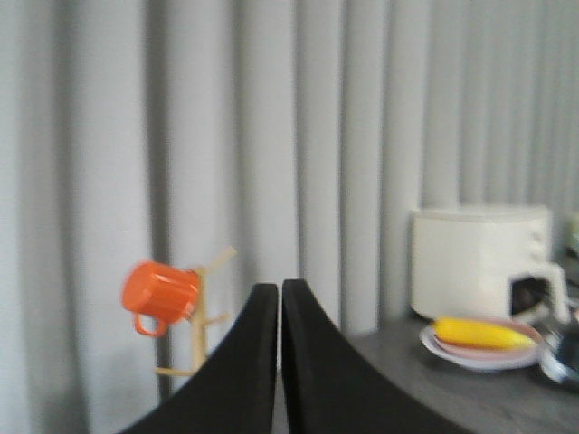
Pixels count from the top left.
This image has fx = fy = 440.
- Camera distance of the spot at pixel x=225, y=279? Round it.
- 79 centimeters
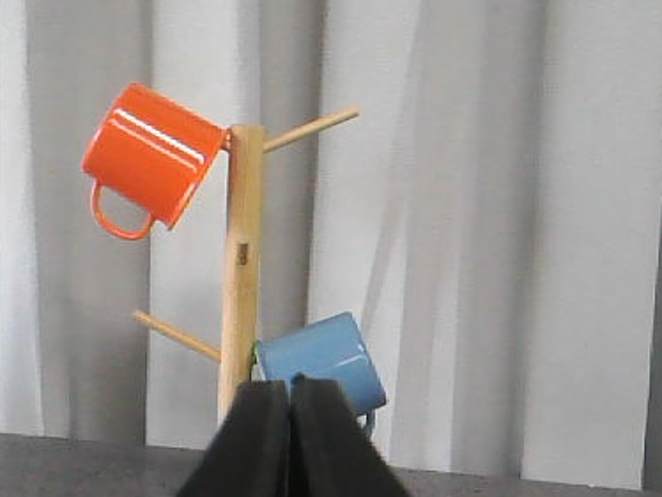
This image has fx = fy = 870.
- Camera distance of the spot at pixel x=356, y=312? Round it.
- 70 centimeters
